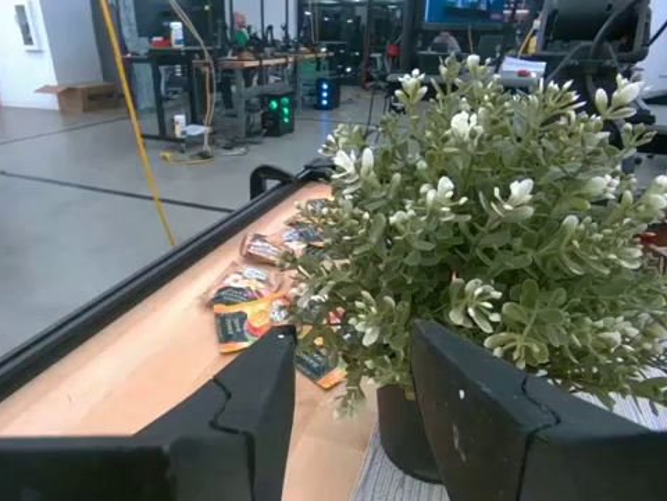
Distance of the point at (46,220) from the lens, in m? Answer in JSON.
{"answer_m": 2.636}
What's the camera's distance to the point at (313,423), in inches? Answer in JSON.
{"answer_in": 12.2}
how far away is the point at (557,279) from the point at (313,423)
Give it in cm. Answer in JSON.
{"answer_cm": 20.3}
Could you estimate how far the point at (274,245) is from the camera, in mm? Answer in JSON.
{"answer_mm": 537}
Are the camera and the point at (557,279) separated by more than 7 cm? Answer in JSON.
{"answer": true}
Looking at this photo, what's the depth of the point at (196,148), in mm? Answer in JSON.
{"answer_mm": 3943}
